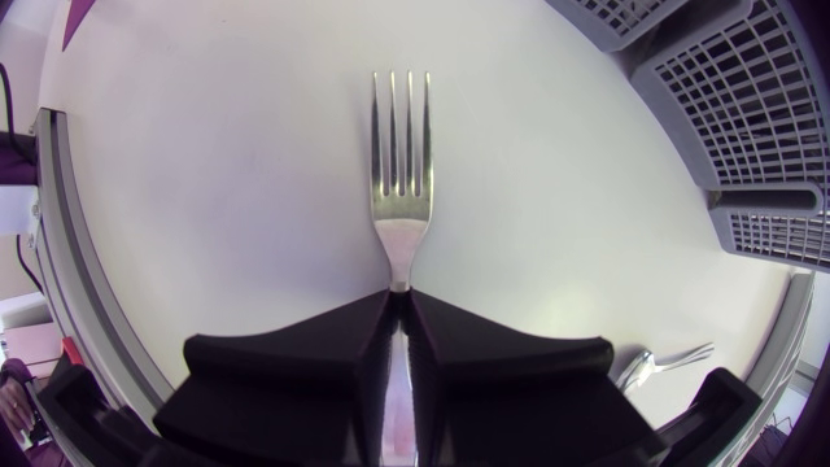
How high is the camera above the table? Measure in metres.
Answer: 0.116
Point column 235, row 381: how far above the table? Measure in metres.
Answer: 0.078
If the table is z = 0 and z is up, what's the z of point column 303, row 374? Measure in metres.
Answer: 0.078
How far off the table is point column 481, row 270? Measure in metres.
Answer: 0.000
